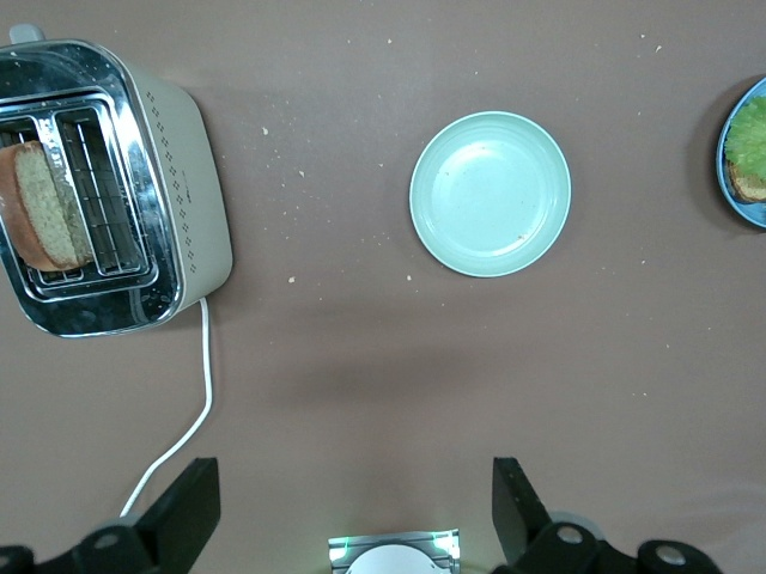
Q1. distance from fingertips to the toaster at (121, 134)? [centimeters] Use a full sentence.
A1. The distance from the fingertips to the toaster at (121, 134) is 35.9 centimeters.

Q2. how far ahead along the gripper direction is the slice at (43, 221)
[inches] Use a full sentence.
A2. The approach-axis offset between the TCP and the slice at (43, 221) is 8.2 inches.

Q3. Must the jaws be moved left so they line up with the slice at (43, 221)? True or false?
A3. true

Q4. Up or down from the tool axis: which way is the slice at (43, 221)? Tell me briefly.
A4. It's up in the gripper's frame.

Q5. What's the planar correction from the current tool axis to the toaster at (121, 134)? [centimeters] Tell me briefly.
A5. Move 21.1 centimeters left and 17.3 centimeters up.

